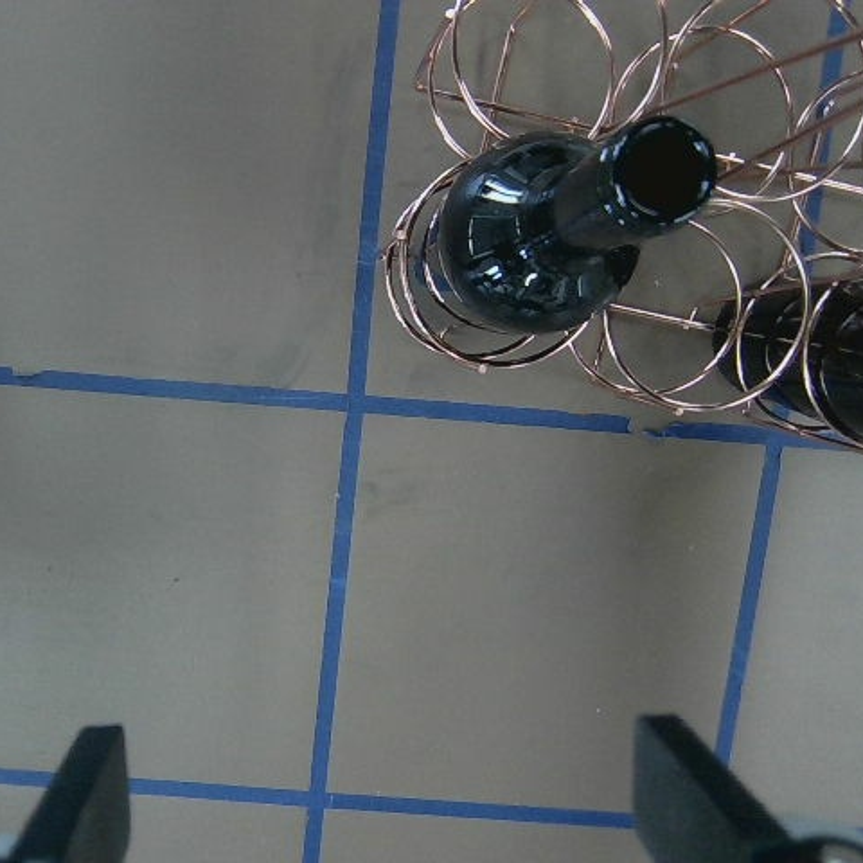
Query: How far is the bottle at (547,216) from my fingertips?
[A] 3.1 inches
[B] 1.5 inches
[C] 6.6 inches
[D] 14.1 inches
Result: [C] 6.6 inches
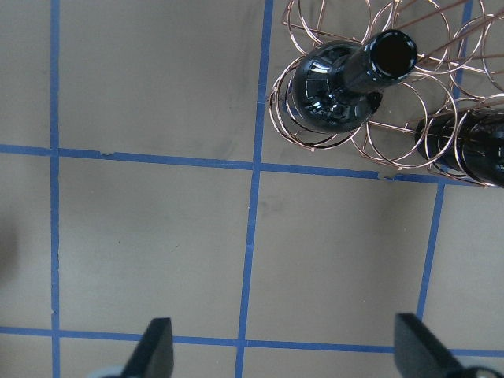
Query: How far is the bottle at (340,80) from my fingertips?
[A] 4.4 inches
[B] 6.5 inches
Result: [B] 6.5 inches
